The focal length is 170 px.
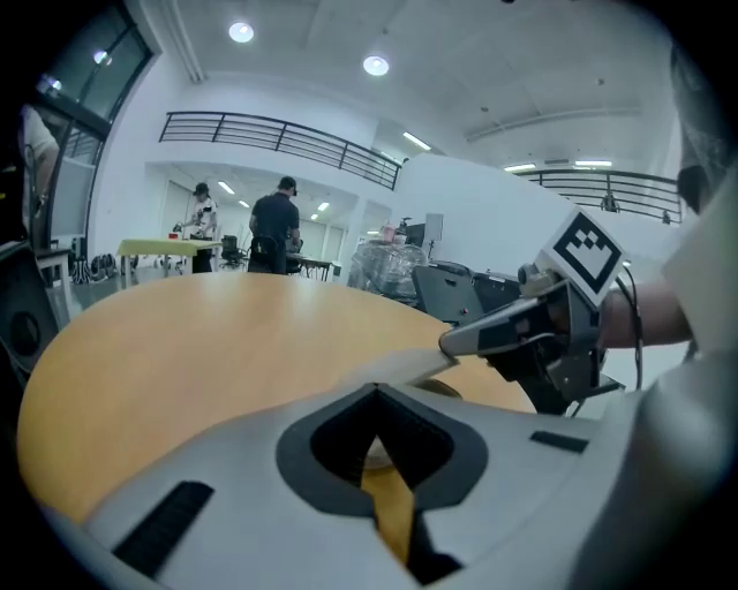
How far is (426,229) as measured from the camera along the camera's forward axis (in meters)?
2.407

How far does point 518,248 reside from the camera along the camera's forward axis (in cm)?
162.0

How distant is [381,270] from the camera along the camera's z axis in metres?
1.323

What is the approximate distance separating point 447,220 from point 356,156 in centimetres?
276.7

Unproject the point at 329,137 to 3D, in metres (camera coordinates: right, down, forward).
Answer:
(-0.966, -3.582, 3.037)

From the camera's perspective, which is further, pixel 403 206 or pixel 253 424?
pixel 403 206

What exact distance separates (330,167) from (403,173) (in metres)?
1.704

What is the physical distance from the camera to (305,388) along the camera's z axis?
194 mm

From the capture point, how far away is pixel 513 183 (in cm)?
161.2

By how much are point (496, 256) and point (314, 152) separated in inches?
158.53

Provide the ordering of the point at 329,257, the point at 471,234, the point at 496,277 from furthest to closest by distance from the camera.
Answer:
the point at 329,257
the point at 471,234
the point at 496,277

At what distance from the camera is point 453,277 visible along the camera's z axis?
1.004m

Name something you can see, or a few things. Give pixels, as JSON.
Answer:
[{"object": "lid", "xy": [386, 372]}]

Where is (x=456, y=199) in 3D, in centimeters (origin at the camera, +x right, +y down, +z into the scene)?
(131.1, -152.8, 237.4)

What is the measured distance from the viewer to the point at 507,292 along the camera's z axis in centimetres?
107.9

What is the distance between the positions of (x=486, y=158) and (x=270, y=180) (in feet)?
22.753

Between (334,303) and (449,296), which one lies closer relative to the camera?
(334,303)

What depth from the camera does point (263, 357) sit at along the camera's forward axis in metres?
0.224
